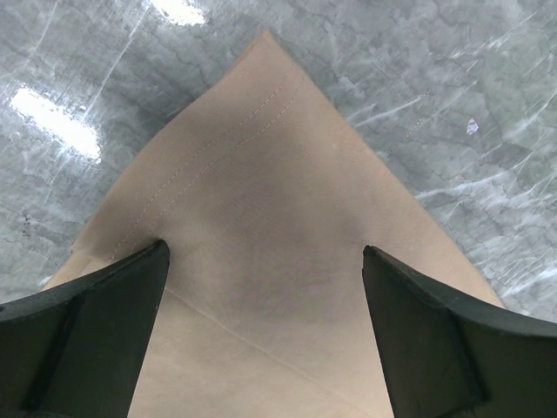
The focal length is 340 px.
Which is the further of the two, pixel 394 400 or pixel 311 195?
pixel 311 195

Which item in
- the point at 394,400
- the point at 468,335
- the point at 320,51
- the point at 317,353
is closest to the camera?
the point at 468,335

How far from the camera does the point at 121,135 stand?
13.1cm

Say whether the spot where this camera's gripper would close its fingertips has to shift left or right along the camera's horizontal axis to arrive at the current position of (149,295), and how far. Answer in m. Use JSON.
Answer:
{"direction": "left", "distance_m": 0.043}

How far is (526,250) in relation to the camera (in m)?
0.204

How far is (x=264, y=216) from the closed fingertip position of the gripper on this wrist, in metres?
0.016

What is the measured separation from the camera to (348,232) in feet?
0.544

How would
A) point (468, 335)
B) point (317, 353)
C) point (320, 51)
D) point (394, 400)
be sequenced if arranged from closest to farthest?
point (468, 335) < point (394, 400) < point (320, 51) < point (317, 353)

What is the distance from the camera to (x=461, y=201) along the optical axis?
0.179 m

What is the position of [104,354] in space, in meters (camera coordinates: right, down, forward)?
(-0.049, 0.041, 0.096)

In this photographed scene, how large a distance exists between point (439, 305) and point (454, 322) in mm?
10

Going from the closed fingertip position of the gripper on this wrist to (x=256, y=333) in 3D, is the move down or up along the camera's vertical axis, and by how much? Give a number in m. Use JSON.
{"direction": "down", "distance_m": 0.047}

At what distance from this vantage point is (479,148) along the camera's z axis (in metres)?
0.168

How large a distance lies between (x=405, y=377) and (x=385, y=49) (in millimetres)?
123

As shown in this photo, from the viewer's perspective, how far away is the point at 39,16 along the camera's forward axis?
4.39 inches

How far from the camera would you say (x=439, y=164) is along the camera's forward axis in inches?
6.57

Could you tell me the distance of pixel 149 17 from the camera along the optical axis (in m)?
0.118

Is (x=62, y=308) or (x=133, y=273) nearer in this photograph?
(x=62, y=308)

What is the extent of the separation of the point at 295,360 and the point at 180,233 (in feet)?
0.336

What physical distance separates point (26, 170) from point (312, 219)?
11.8 centimetres

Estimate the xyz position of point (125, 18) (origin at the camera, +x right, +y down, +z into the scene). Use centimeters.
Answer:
(-5.2, -6.7, 11.7)

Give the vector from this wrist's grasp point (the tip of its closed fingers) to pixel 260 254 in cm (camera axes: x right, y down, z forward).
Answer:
(-0.2, 0.3, 1.2)

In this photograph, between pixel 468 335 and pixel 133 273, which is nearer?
pixel 468 335

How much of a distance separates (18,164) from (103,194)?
0.101ft

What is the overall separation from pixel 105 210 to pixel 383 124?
125 millimetres

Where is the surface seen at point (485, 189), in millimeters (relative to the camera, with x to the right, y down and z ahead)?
(110, -12, 179)

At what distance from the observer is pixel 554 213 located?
0.646 feet
